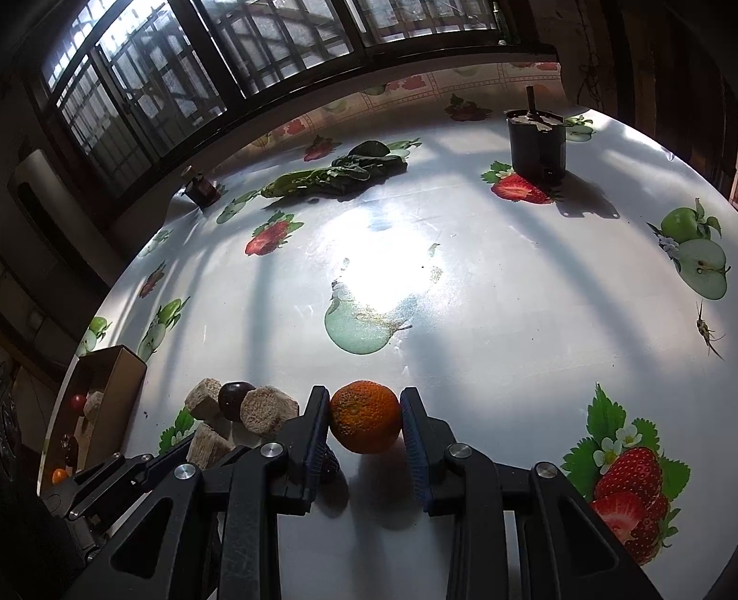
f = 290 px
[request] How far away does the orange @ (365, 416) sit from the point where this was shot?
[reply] 11 cm
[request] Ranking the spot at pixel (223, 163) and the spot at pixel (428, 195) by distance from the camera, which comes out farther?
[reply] The spot at pixel (223, 163)
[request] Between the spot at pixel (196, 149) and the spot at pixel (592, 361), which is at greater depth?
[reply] The spot at pixel (196, 149)
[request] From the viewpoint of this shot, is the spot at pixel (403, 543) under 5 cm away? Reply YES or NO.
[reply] NO
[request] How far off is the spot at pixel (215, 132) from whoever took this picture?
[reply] 107 cm
